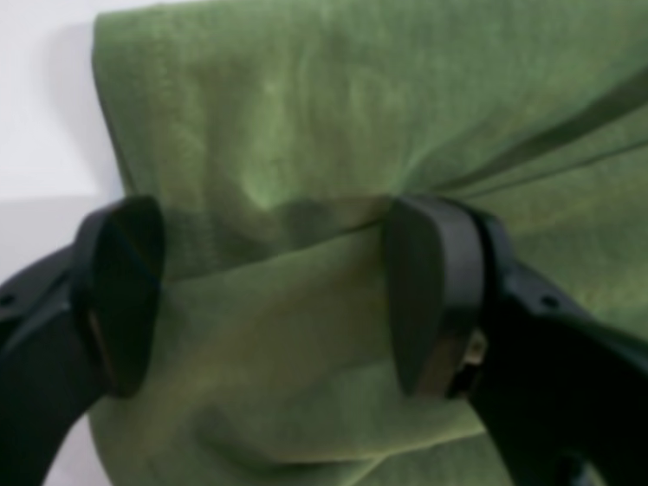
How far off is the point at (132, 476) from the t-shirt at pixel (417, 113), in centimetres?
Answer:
11.2 cm
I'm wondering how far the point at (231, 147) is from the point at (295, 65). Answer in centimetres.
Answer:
2.3 cm
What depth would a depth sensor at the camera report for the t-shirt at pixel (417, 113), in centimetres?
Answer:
10.6 cm
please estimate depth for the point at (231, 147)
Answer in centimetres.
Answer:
10.5 cm
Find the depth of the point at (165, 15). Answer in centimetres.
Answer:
10.9 cm
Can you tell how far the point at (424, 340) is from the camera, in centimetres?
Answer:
8.4 cm
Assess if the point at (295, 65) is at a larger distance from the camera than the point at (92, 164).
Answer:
no
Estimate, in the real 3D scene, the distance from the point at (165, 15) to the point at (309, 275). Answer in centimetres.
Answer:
7.0 cm
